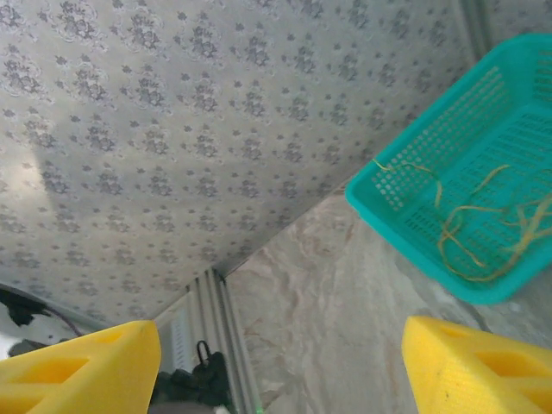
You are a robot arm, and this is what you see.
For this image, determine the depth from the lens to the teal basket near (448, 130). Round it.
20 in.

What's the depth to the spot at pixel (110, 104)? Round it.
21 in.

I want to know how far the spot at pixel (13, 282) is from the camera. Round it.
26 in.

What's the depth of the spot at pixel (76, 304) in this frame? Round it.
29 in.

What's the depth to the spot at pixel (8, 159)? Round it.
21 in.

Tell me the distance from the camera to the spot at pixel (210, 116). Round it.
23 in.

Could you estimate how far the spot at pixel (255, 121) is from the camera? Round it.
24 in.

